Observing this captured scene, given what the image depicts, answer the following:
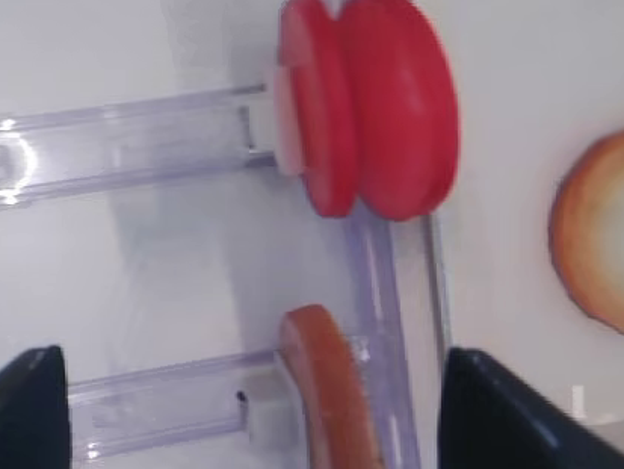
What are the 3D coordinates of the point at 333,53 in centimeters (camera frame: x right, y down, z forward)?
(0.7, -5.8, 23.8)

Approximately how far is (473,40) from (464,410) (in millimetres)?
248

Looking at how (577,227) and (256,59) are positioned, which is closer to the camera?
(256,59)

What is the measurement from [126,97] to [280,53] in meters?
0.07

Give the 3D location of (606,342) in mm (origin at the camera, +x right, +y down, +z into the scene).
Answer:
(137, 50, 365)

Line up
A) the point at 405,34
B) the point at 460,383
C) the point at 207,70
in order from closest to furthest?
the point at 460,383, the point at 405,34, the point at 207,70

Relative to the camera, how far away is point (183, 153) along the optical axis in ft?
1.02

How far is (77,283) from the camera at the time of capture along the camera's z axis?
1.013 ft

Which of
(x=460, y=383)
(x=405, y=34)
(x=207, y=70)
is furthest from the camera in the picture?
(x=207, y=70)

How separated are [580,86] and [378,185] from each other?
0.13 m

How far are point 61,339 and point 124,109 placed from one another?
0.10m

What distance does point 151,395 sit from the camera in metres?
0.32

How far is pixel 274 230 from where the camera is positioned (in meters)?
0.32

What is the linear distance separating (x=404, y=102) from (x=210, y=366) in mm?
149

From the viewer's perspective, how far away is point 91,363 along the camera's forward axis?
315mm

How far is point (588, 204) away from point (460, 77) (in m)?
0.08

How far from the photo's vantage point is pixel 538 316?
1.167 ft

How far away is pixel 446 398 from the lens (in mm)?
120

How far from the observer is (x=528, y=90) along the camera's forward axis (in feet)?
1.10

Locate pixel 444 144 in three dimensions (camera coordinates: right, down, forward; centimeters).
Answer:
(4.3, -3.0, 24.7)

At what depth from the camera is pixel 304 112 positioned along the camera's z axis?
0.27m

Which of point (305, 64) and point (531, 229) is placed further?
point (531, 229)

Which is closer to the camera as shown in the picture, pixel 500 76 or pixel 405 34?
pixel 405 34
